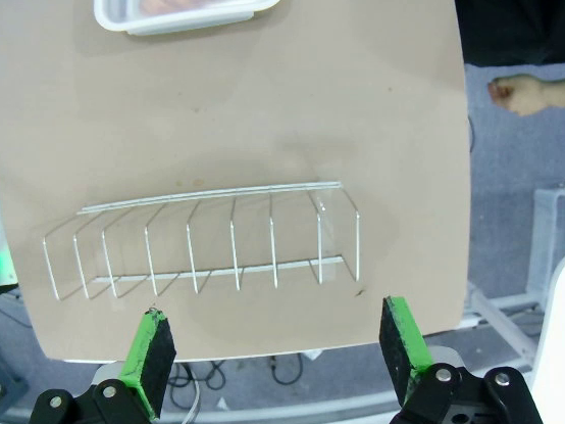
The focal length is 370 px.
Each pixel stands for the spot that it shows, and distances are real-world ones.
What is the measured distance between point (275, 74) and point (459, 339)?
1.523 metres

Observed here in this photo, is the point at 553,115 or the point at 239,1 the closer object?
the point at 239,1

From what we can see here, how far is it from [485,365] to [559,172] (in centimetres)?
96.9

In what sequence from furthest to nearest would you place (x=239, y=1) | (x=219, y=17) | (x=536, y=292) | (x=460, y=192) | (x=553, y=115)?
(x=536, y=292), (x=553, y=115), (x=460, y=192), (x=239, y=1), (x=219, y=17)

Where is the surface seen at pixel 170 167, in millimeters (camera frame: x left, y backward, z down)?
(121, -391, -50)

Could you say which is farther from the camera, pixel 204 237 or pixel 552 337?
pixel 552 337

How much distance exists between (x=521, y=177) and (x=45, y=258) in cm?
159.2

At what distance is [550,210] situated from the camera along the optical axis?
125.4 centimetres

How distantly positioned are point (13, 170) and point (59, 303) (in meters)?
0.185

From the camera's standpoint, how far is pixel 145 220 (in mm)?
402

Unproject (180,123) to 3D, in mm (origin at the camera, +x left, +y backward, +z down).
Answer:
(110, -381, -96)

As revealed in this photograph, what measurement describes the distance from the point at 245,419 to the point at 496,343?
4.007ft

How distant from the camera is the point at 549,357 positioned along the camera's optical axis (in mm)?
474

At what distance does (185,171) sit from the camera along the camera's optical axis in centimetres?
39.2

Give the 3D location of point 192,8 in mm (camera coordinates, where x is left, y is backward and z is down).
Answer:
(91, -332, -207)

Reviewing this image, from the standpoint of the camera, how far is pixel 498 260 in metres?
1.389

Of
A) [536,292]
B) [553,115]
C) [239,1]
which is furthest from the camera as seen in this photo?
[536,292]

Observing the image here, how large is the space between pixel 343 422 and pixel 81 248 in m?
1.446

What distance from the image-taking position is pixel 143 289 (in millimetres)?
420

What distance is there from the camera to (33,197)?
0.391m

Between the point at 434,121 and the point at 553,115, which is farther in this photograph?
the point at 553,115

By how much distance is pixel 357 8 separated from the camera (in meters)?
0.361

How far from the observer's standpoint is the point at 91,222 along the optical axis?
40.0 cm
